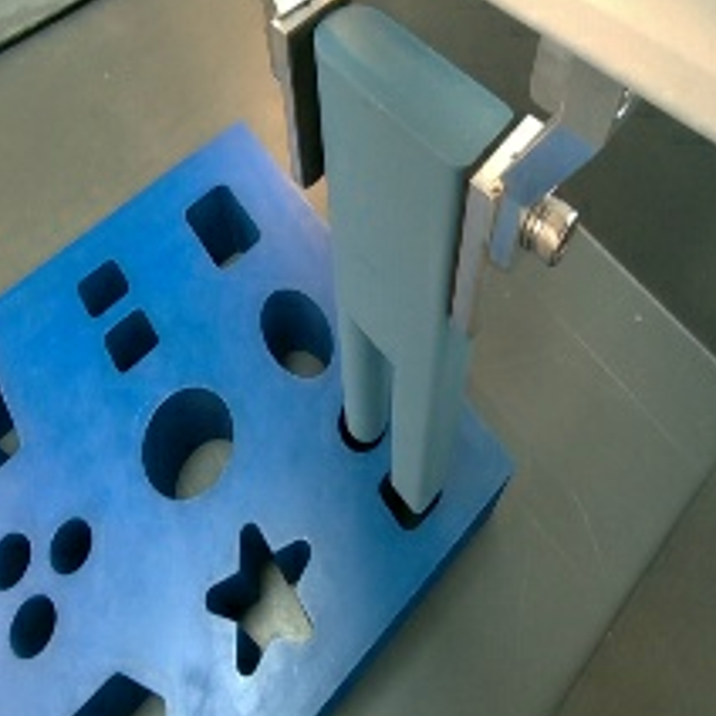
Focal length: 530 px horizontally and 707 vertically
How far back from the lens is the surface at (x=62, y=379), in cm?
approximately 26.3 cm
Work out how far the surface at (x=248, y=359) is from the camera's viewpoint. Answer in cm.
approximately 26.5 cm
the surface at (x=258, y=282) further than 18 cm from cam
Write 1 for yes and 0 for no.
1
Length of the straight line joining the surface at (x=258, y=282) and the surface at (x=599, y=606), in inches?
approximately 8.5 in
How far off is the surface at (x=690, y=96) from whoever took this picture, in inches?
approximately 2.7 in
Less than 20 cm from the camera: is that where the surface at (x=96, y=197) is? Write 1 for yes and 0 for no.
0
